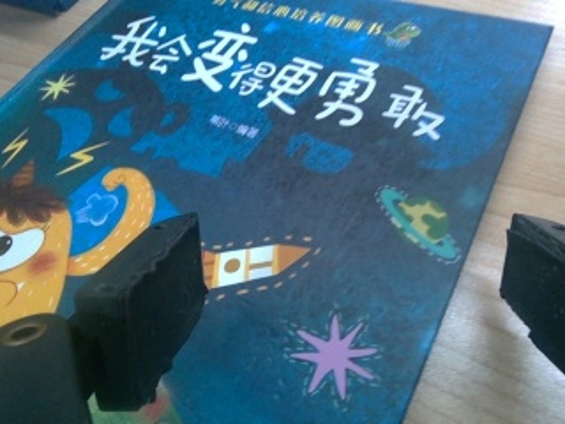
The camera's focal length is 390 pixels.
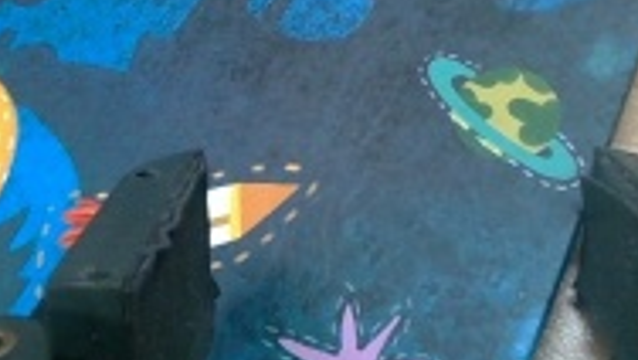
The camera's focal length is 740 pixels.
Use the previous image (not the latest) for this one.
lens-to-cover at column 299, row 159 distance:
13.4 cm
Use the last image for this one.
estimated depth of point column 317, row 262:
10.0 cm
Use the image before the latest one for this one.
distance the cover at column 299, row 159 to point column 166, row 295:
7.4 cm
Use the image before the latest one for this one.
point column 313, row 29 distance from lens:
16.9 cm
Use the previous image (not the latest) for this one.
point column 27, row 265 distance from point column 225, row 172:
7.4 cm
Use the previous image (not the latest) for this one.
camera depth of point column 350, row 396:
9.4 cm
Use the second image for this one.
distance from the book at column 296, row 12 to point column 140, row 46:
3.0 cm
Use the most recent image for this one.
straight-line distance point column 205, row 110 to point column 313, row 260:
3.4 cm
